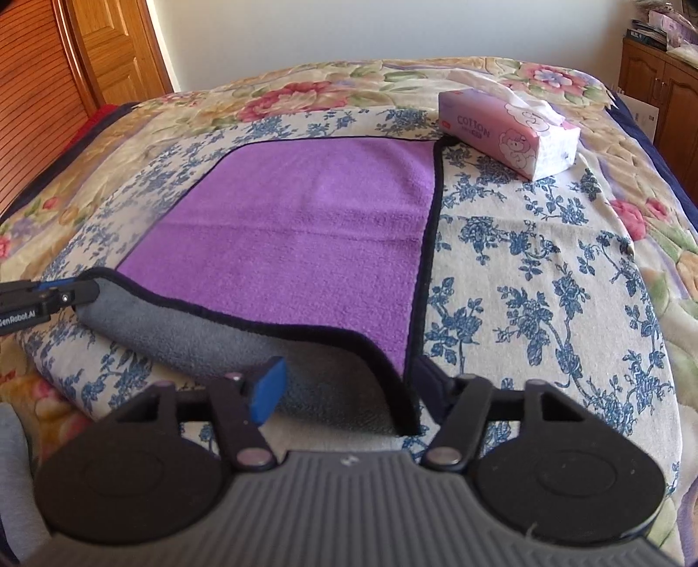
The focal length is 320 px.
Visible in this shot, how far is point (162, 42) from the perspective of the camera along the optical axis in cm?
128.5

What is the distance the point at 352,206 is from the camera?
0.27 metres

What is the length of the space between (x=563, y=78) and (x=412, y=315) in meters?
0.83

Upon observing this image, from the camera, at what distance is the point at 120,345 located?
20.5cm

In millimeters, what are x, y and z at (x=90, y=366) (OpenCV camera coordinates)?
(-212, 66, 194)

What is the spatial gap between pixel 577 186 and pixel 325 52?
154.5 centimetres

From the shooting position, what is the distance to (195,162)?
0.42m

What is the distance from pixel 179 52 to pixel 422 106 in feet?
5.96

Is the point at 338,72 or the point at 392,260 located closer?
the point at 392,260

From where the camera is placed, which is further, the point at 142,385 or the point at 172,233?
the point at 172,233

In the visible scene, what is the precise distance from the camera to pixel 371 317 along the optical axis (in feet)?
0.64

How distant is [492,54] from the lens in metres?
1.13

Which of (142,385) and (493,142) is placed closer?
(142,385)

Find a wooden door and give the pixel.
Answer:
(109,47)

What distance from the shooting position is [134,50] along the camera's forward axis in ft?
3.71

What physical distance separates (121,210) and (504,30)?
1.64 metres

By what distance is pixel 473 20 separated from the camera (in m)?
1.03

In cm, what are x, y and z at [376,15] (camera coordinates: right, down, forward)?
(12.1, -127.5, 112.0)
